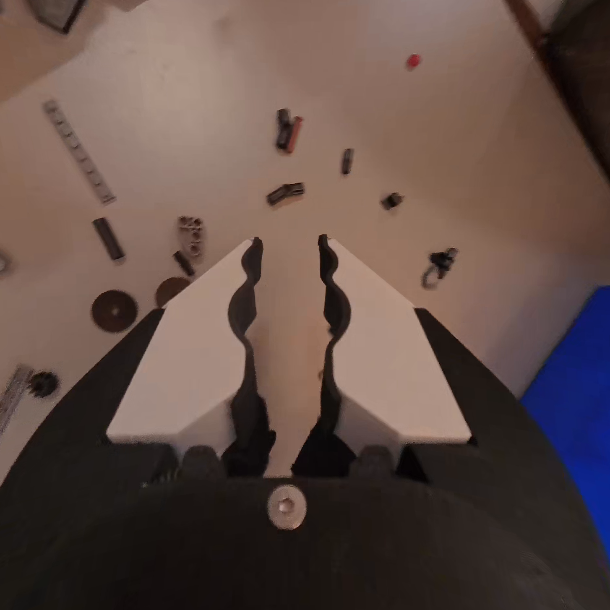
pixel (106, 327) z distance from camera (millimetres) = 191
depth reading for pixel (193, 360) (millimetres) = 78
camera depth of pixel (605, 379) (millimetres) = 216
pixel (542, 373) or pixel (65, 24) farther away = pixel (542, 373)
camera range to pixel (392, 88) (millimetres) = 229
Euclidean pixel (89, 86)–pixel (605, 379) (millimetres) = 355
